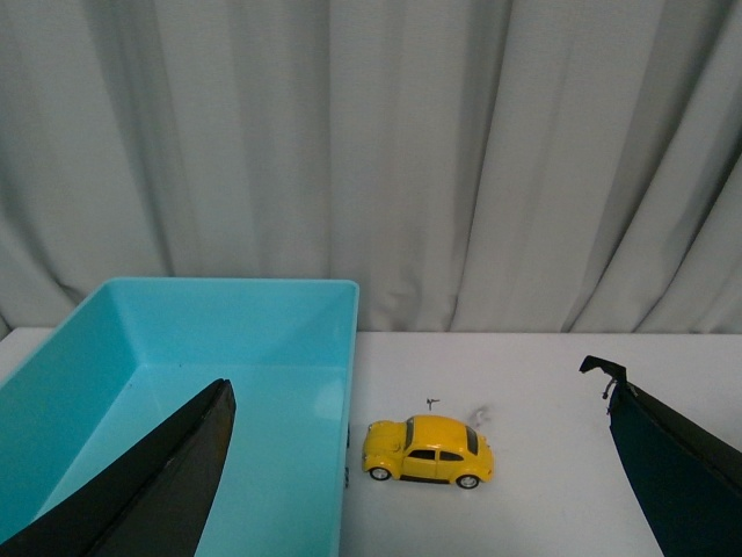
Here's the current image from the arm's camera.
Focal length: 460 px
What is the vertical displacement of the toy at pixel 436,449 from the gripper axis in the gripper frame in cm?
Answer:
Down 21.8 centimeters
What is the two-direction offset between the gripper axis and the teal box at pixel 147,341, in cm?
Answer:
Left 23.6 centimeters, then down 21.6 centimeters
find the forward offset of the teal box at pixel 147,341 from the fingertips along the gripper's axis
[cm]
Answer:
30.2 centimeters
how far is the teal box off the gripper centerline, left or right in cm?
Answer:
Left 23.6 centimeters
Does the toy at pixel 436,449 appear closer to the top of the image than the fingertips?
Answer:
No
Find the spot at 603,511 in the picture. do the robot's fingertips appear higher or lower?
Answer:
Higher
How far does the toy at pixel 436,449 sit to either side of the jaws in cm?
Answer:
Right 4.2 centimeters
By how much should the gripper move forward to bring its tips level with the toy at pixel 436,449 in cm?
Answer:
16.7 centimeters
